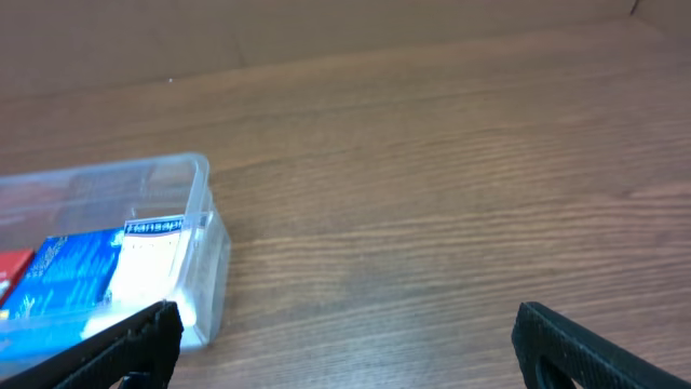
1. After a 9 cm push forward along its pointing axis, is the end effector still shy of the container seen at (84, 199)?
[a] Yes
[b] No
[a]
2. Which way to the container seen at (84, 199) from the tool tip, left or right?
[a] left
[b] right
[a]
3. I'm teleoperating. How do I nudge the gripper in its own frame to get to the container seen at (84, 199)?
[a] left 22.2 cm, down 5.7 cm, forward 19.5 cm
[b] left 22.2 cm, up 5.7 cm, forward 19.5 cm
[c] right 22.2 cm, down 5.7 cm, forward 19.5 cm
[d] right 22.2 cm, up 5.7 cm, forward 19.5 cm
[a]
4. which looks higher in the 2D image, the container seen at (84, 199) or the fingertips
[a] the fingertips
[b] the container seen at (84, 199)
[b]
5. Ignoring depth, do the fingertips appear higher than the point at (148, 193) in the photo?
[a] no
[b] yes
[a]
